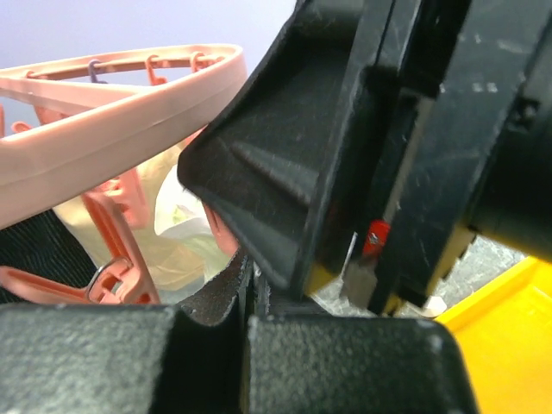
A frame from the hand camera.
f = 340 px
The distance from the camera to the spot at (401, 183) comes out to 7 cm.
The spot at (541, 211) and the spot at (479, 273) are 60 cm apart.
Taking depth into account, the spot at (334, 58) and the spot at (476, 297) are 48 cm apart.
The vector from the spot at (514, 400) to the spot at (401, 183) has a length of 50 cm.
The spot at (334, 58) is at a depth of 8 cm.
